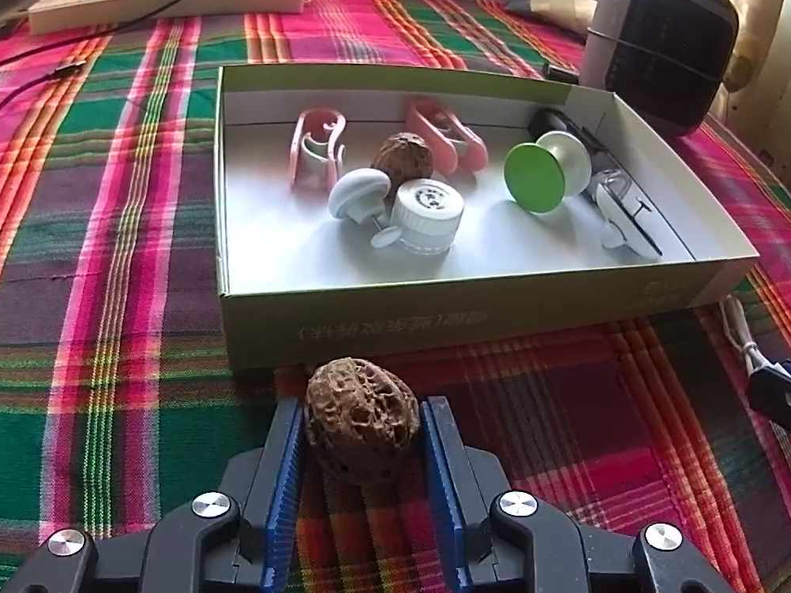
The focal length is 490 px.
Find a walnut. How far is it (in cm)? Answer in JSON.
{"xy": [362, 415], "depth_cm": 10.3}
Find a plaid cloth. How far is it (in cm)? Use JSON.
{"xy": [16, 369], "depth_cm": 13.4}
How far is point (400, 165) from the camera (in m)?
0.189
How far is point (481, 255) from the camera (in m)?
0.196
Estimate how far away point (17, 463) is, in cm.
11.5
